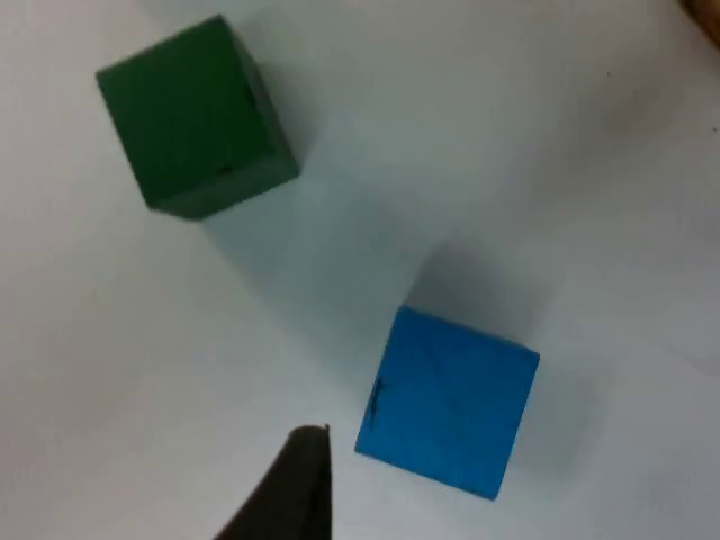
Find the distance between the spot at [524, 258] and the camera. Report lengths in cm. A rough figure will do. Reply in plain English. From the viewpoint of this photo, the spot at [524, 258] is 27 cm away.
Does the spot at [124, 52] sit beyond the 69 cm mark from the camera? nope
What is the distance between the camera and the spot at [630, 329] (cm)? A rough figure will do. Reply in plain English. Along the camera's viewing axis, the spot at [630, 329] is 26 cm out.
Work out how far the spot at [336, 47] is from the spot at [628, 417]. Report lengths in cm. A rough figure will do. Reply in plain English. Taking depth into account, the spot at [336, 47] and the spot at [628, 417] are 18 cm apart.
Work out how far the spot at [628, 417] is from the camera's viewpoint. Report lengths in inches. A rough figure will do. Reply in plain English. Relative to the camera, the spot at [628, 417] sits at a depth of 10 in.
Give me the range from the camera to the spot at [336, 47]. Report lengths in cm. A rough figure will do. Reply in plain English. The spot at [336, 47] is at a depth of 28 cm.
